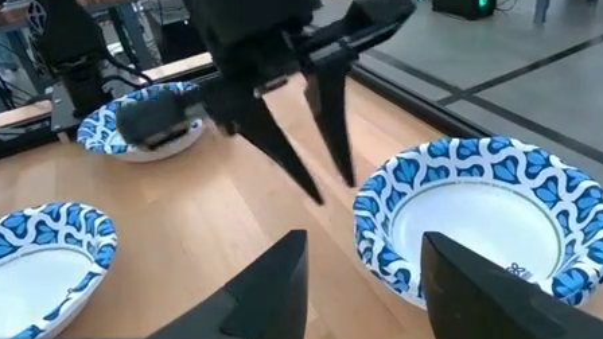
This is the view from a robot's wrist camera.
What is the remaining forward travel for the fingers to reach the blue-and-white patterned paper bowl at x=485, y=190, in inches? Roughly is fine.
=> 10
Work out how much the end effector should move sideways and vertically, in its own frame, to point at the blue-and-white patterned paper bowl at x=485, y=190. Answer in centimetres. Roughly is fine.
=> right: 13, down: 9
